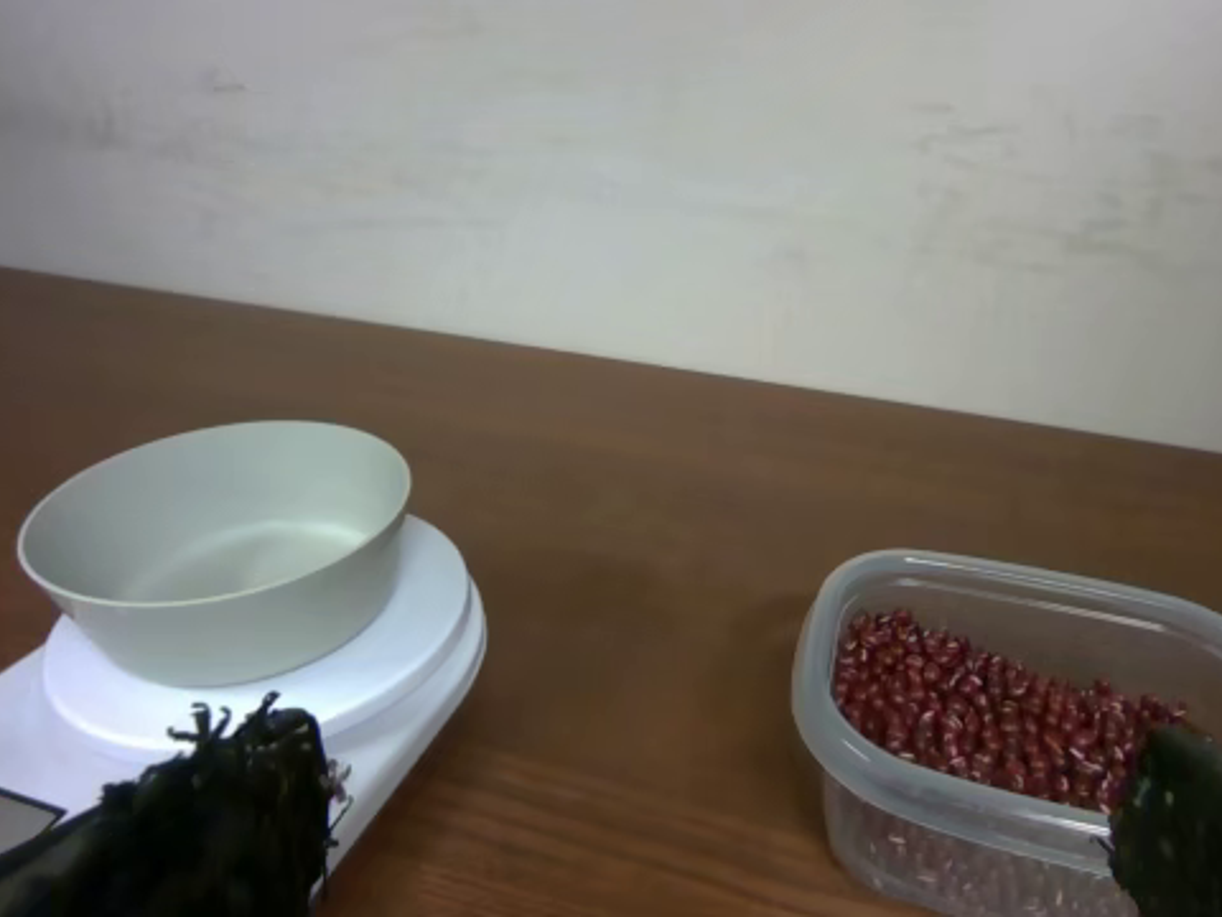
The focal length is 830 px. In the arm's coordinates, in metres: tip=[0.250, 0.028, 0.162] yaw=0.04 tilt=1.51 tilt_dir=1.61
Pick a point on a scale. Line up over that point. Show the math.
Scale: pixel (57, 729)
Spot straight below the gripper: below the image
Offset right in the image ≈ -0.219 m
Offset up in the image ≈ 0.131 m
Image right, in the arm's axes = (cos(yaw), sin(yaw)) = (cos(0.04), sin(0.04)) = (0.999, 0.040)
Image up, in the arm's axes = (-sin(yaw), cos(yaw)) = (-0.040, 0.999)
Move = offset right × image right + offset up × image up = -0.219 × (0.999, 0.040) + 0.131 × (-0.040, 0.999) = (-0.224, 0.122) m
New position = tip + move = (0.250, 0.028) + (-0.224, 0.122) = (0.026, 0.150) m
Distance to move = √((-0.224)² + 0.122²) = 0.255 m
Lined up already (within 0.02 m)? 0.255 ≥ 0.02, so no
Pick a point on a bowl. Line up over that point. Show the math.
Bowl: pixel (210, 548)
Spot straight below the gripper: below the image
Offset right in the image ≈ -0.207 m
Offset up in the image ≈ 0.208 m
Image right, in the arm's axes = (cos(yaw), sin(yaw)) = (cos(0.04), sin(0.04)) = (0.999, 0.040)
Image up, in the arm's axes = (-sin(yaw), cos(yaw)) = (-0.040, 0.999)
Move = offset right × image right + offset up × image up = -0.207 × (0.999, 0.040) + 0.208 × (-0.040, 0.999) = (-0.215, 0.200) m
New position = tip + move = (0.250, 0.028) + (-0.215, 0.200) = (0.035, 0.228) m
Distance to move = √((-0.215)² + 0.200²) = 0.294 m
Lined up already (within 0.02 m)? 0.294 ≥ 0.02, so no
